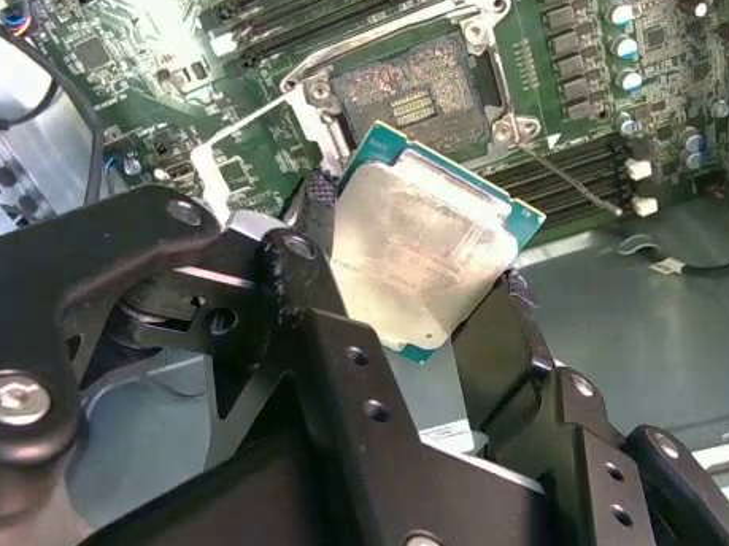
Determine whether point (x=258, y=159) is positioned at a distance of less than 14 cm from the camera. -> Nope
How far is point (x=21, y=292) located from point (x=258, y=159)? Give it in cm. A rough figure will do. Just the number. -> 23
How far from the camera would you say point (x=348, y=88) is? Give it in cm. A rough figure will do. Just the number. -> 27
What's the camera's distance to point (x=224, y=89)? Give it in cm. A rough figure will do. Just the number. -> 28
